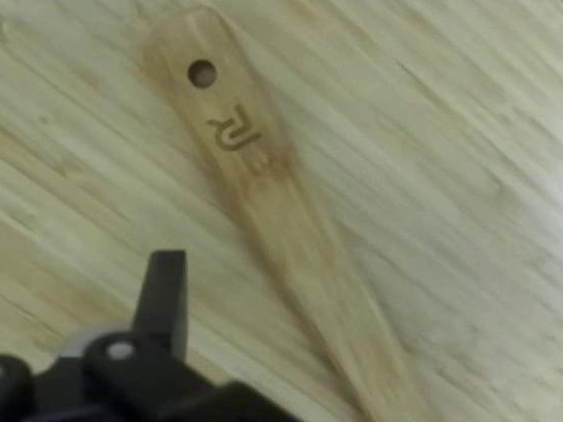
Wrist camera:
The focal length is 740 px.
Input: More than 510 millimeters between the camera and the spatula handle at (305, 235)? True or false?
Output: False
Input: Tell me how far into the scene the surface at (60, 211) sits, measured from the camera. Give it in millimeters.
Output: 217 millimeters
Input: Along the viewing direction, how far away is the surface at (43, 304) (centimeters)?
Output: 23 centimeters
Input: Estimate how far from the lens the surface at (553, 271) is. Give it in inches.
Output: 9 inches
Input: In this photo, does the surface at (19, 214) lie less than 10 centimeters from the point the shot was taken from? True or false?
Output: False
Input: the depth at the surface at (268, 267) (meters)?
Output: 0.23 meters
